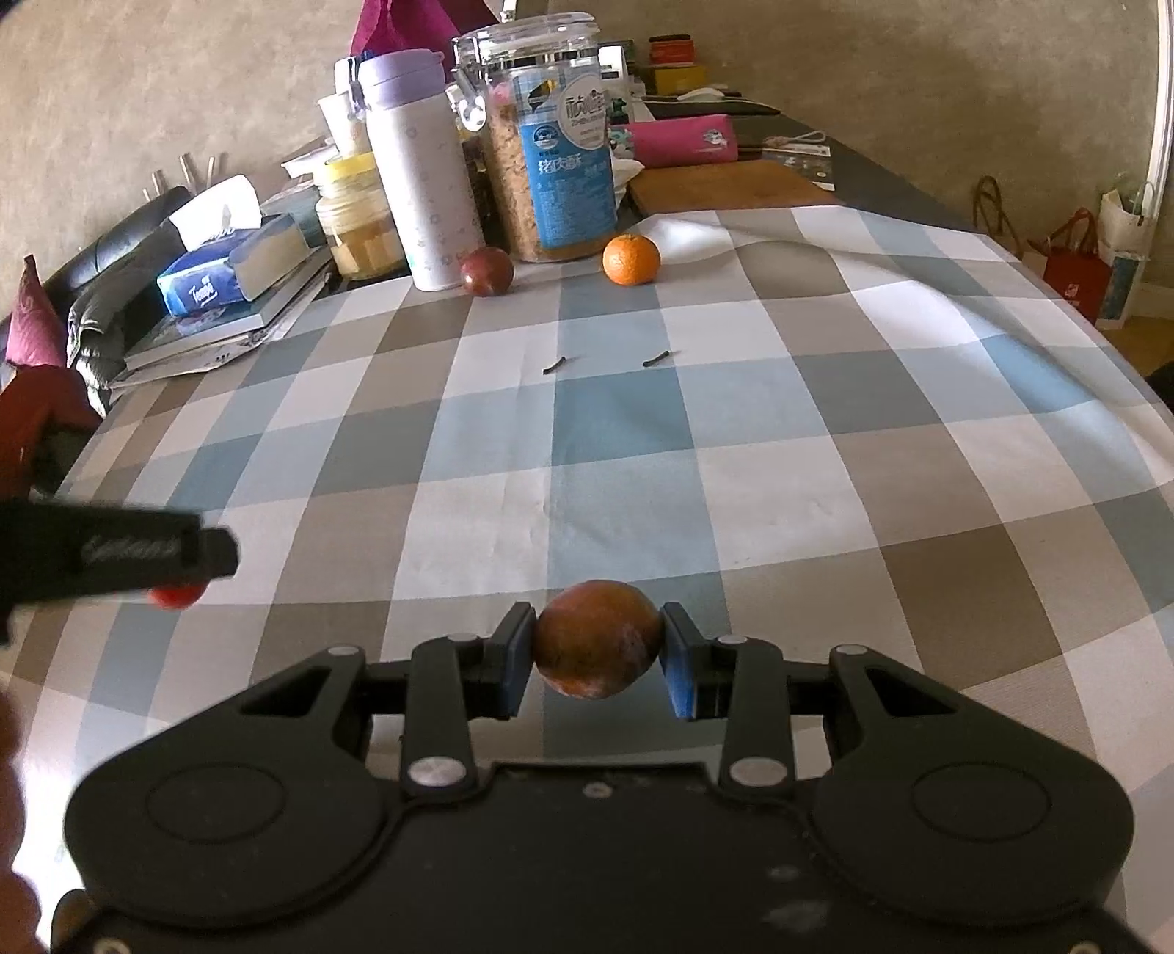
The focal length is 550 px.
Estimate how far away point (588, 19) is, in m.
0.280
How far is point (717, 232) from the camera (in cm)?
37.4
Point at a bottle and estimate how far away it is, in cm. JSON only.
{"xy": [409, 114], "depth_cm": 30.0}
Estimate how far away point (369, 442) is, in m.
0.281
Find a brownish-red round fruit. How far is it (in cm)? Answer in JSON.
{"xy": [596, 637], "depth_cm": 12.1}
